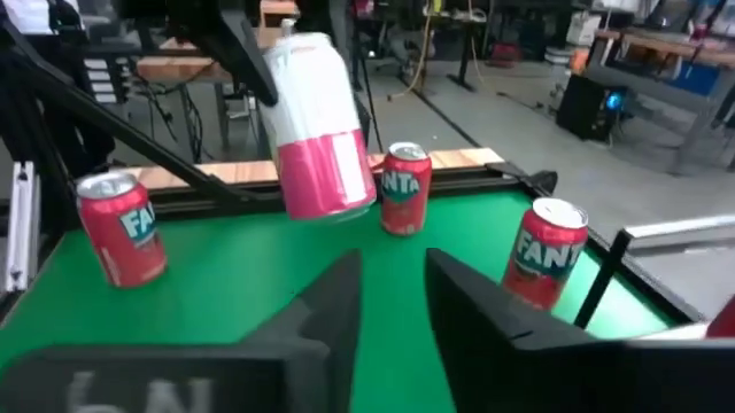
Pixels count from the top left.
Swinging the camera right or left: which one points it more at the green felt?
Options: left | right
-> left
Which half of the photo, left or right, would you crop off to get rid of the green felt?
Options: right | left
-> left
